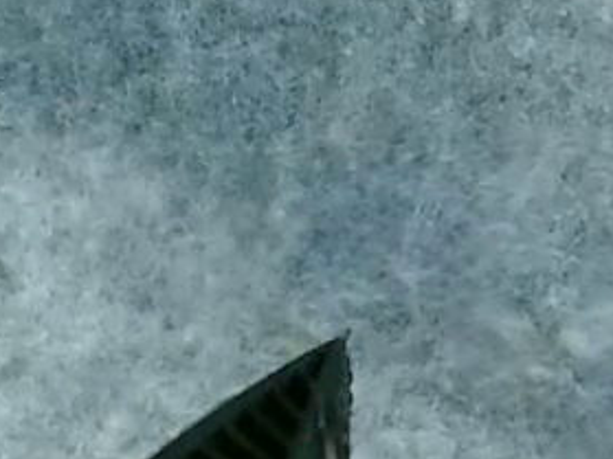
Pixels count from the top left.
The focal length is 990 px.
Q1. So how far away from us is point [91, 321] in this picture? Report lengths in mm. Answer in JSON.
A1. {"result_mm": 209}

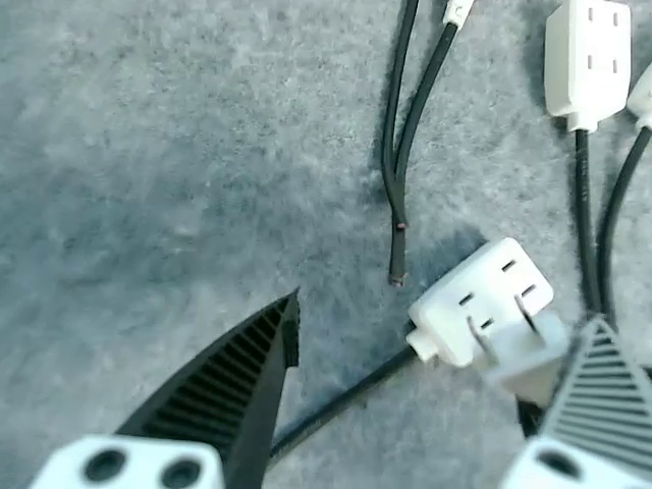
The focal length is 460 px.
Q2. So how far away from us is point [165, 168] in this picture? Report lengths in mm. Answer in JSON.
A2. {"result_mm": 256}

